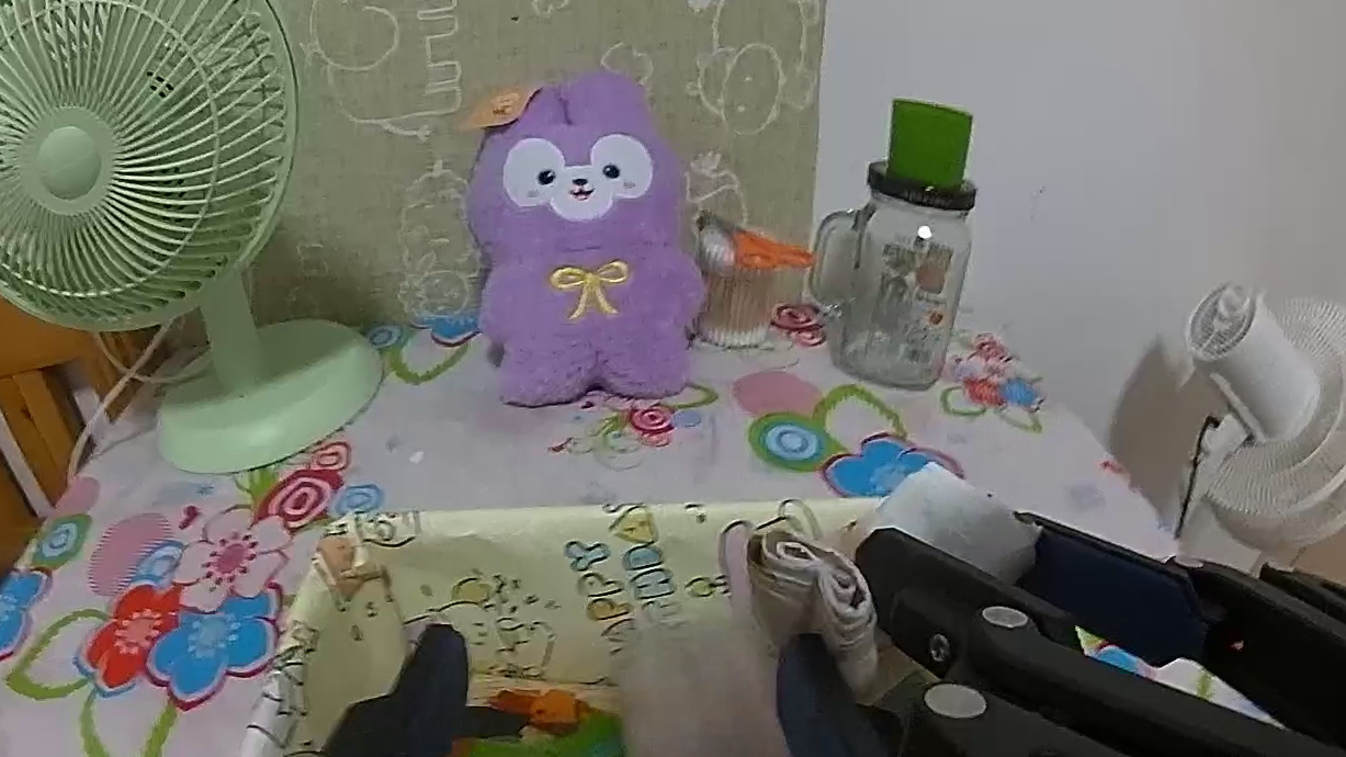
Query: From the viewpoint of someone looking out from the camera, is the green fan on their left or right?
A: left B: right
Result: A
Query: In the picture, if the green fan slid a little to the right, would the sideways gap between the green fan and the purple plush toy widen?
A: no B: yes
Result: A
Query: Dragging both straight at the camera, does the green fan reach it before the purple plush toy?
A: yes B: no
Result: A
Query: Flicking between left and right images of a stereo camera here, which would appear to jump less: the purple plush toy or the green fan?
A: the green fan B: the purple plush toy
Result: B
